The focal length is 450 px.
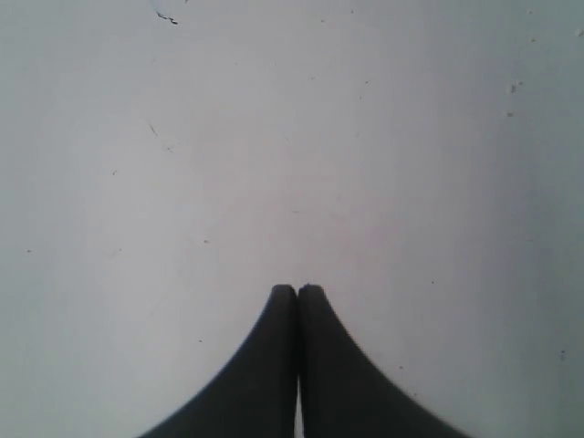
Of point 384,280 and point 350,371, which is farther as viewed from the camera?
point 384,280

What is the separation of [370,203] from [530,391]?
0.152 metres

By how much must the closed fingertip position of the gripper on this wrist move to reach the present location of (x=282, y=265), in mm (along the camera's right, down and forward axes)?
(-7, 10, 161)

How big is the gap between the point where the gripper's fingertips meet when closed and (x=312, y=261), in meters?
0.162

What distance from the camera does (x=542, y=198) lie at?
285 millimetres

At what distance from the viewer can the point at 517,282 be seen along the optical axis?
28.3 cm

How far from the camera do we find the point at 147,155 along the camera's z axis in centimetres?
28.2

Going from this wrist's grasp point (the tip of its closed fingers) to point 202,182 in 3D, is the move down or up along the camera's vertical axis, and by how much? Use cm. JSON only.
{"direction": "up", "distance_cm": 4.2}

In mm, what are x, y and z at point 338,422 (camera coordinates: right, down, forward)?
(7, 30, 62)

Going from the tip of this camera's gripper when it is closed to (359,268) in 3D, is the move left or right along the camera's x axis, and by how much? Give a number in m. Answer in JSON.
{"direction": "right", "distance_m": 0.042}

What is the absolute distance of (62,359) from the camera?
0.907 feet

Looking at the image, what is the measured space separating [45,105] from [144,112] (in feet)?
0.201

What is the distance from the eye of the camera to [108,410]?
276 millimetres

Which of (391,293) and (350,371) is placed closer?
(350,371)

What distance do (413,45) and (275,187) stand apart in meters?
0.126

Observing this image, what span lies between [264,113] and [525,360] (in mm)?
224

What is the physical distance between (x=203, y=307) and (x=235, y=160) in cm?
9.4

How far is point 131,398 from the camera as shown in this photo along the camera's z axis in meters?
0.276

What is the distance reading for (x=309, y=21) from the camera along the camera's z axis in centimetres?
28.7

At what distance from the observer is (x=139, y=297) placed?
27.9cm

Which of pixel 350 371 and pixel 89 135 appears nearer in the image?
pixel 350 371

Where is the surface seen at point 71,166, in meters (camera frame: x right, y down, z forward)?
(-0.136, -0.020, 0.281)

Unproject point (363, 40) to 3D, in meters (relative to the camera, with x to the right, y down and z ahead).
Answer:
(0.047, -0.101, 0.287)

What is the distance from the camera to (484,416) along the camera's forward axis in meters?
0.279
